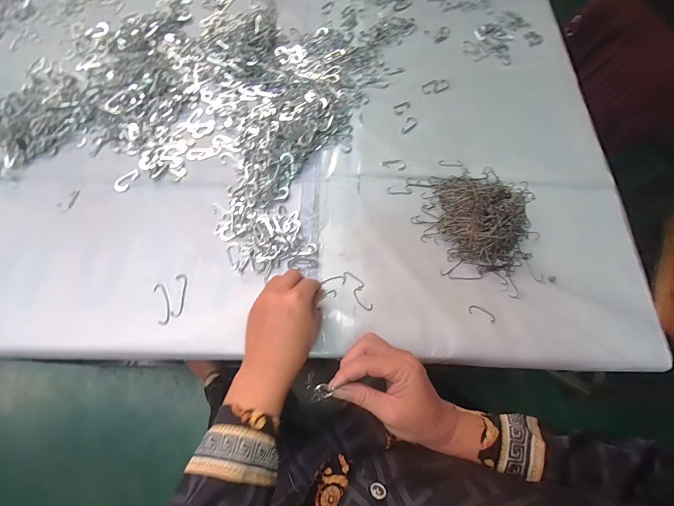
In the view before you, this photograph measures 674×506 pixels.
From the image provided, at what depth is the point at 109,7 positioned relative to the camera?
615mm

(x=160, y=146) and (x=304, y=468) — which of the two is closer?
(x=304, y=468)

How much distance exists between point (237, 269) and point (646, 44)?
74.9 centimetres

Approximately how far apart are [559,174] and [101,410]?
1508mm

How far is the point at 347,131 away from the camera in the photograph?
0.517 metres

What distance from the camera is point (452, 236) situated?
0.451 meters

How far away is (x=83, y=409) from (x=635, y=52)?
1758 mm

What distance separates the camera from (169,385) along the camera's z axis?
1.174 meters

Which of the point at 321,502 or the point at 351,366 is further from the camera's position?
the point at 321,502

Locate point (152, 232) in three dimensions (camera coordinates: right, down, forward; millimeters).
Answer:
(-251, -28, 442)

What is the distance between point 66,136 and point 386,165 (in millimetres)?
487

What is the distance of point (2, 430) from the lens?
106.7 centimetres

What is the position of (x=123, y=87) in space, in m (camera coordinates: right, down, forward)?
(-0.336, -0.261, 0.513)

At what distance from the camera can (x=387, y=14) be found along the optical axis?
629 mm

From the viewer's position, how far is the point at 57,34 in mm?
587

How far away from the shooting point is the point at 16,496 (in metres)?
1.032

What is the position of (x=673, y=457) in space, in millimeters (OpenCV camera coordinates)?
(264, 161, 256)

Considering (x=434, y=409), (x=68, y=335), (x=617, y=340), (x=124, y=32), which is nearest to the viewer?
(x=434, y=409)

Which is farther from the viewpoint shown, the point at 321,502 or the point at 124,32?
the point at 124,32

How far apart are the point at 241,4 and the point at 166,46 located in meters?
0.177

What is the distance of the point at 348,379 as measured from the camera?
296mm

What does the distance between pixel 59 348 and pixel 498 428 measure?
47.8 cm

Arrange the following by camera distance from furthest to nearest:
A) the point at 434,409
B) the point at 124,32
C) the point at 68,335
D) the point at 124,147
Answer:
the point at 124,32
the point at 124,147
the point at 68,335
the point at 434,409
